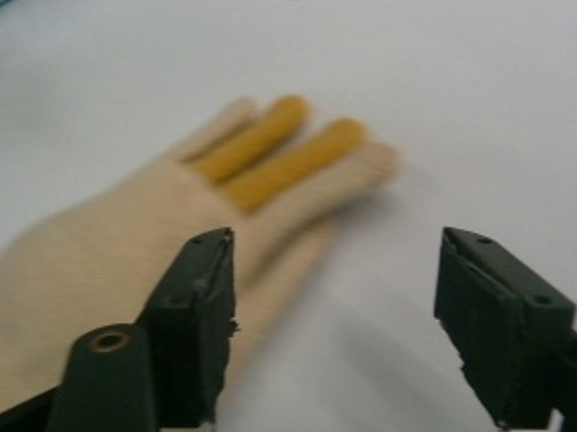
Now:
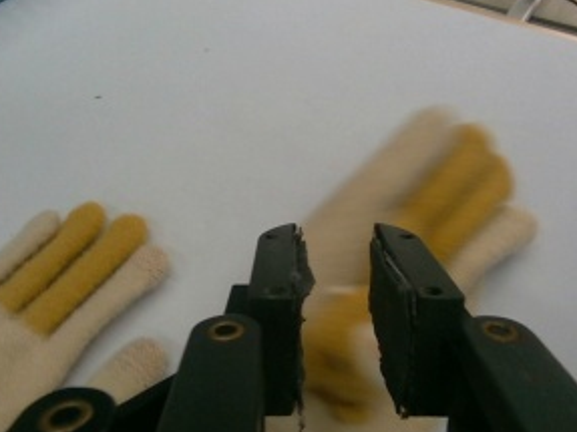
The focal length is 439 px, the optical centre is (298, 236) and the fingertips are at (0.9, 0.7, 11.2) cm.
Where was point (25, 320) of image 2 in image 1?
[225, 194]
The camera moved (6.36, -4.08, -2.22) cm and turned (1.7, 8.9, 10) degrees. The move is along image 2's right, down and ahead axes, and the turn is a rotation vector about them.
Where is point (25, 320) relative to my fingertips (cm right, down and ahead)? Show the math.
Match in image 1: (225, 194)
Lens distortion: small
Corrected for the turn = (225, 194) rotated by (-1.7, -8.9, -10) degrees = (148, 226)
Disparity in x = 148 - 25 = 123 px
Pixels from centre = 148 - 298 = -150 px
Depth = (focal length × move right - pixels from centre × move ahead) / disparity = (439 × 6.36 - (-150) × (-2.22)) / 123 = (2792.04 - 333) / 123 = 2459.04 / 123 = 20.0 cm
Right of the camera ≈ -12.6 cm
Down from the camera ≈ 3.9 cm
From the fingertips = (right, down, depth) - fingertips = (-12.6, 3.9, 20.0) - (0.9, 0.7, 11.2) = (-13.5, 3.2, 8.8) cm
Would the fingertips close on that exact spot? no
